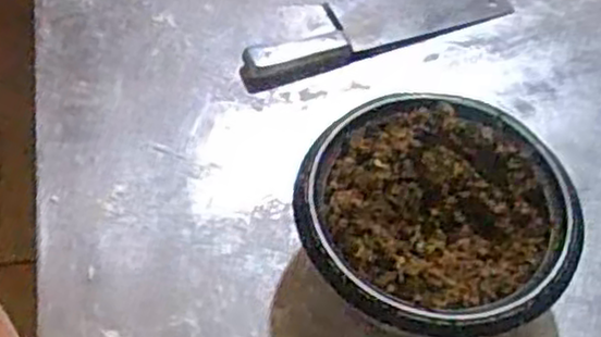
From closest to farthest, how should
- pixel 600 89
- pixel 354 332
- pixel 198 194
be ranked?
1. pixel 354 332
2. pixel 198 194
3. pixel 600 89

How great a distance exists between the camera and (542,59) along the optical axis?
0.748 metres

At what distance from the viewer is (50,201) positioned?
2.143 feet

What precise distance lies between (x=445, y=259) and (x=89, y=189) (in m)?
0.289

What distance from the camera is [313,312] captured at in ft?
1.984

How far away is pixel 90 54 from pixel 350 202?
12.31 inches

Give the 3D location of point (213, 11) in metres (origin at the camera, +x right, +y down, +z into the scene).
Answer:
(-0.084, -0.153, 0.786)

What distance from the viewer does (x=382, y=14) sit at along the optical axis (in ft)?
2.502

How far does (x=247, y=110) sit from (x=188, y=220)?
12.4 centimetres

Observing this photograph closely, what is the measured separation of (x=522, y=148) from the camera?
0.592 meters

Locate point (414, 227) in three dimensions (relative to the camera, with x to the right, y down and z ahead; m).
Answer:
(0.080, 0.042, 0.576)

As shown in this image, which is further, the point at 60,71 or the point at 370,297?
the point at 60,71

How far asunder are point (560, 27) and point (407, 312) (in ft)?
1.233

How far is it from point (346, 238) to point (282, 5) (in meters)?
0.316

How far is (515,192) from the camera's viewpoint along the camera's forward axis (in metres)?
0.583

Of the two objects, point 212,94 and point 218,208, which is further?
point 212,94

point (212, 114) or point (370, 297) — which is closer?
point (370, 297)

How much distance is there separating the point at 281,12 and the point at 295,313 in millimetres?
316

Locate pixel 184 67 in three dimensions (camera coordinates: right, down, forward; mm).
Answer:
(-106, -92, 739)

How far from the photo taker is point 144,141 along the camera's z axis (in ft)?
2.265

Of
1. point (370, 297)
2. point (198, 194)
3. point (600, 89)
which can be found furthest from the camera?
point (600, 89)

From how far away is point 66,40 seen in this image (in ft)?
2.459

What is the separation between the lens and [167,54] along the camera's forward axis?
0.747m
